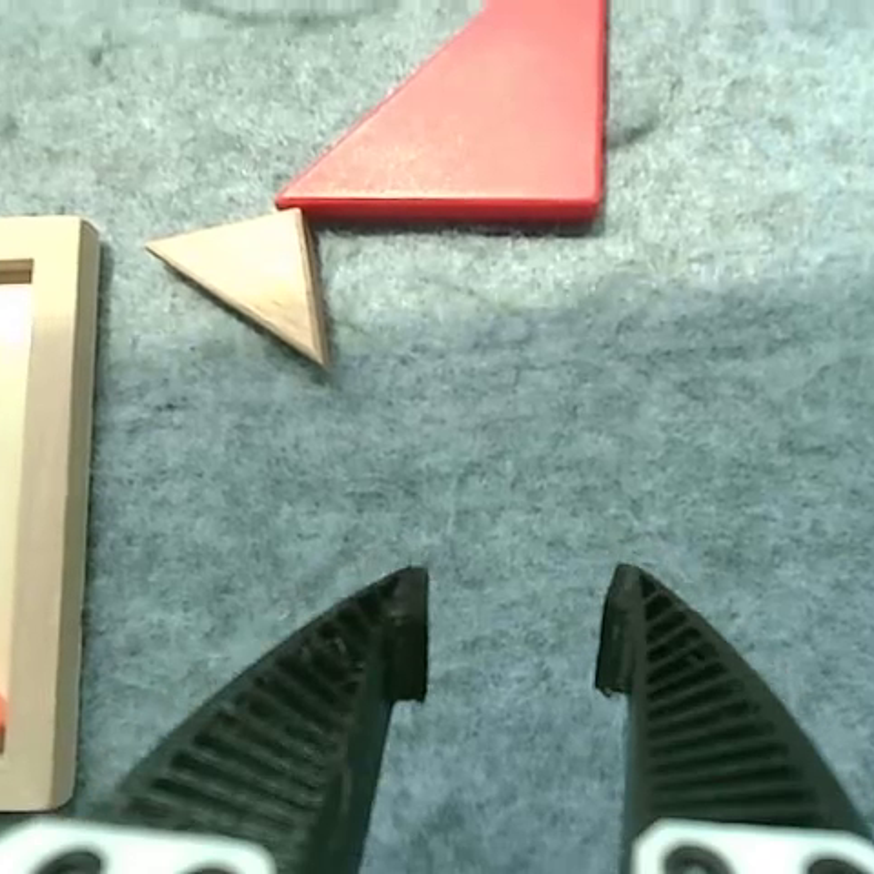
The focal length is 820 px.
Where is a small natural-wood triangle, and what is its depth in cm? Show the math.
Position in the image: (266, 274)
Edges: (234, 308), (297, 210)
Apparent size = √((297 − 234)² + (308 − 210)²) = 117 px
Physical size ≈ 2.4 cm
Distance from the camera = focal length × physical size / apparent size = 820 × 2.4 / 117 = 16.8 cm
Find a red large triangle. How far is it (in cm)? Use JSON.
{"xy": [483, 128], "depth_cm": 17.2}
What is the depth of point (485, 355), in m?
0.17
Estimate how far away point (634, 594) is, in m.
0.12
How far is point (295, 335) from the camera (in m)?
0.17
